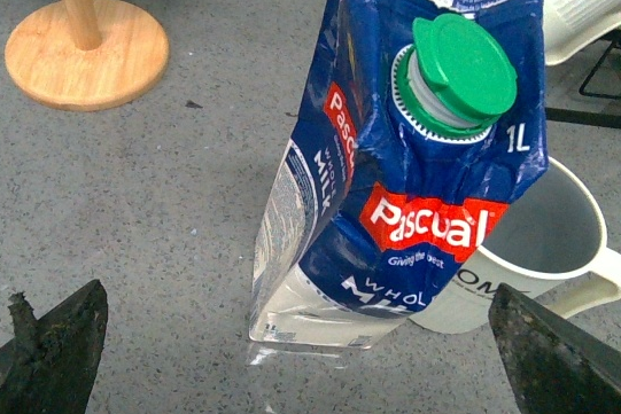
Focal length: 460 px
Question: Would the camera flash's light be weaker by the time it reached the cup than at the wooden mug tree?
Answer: No

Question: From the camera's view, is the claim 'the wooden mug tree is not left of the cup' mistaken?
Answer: Yes

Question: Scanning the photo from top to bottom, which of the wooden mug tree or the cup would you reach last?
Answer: The cup

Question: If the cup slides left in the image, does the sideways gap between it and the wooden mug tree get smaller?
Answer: Yes

